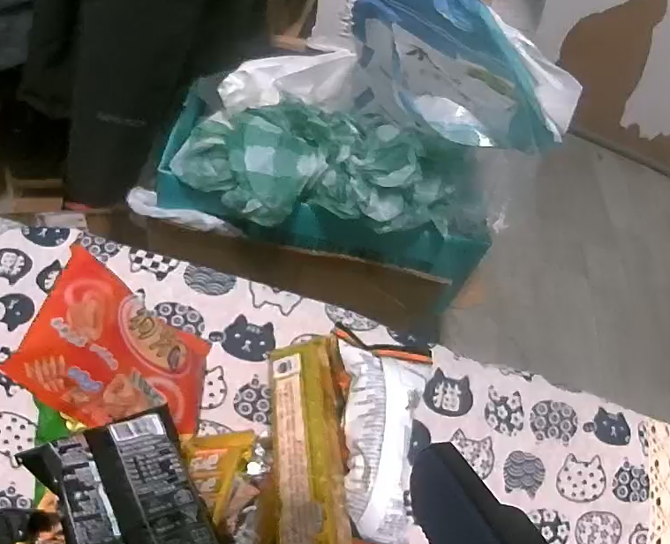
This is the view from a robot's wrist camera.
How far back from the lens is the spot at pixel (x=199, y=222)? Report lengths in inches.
20.9 inches

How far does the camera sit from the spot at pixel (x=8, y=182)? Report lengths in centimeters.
90.6 centimeters

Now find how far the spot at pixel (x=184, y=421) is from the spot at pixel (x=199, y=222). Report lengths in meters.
0.252 meters

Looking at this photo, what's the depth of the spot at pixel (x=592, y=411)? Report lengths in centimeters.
39.8 centimeters

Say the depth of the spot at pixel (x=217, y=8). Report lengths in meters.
0.542 meters

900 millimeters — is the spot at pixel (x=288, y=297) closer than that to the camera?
yes

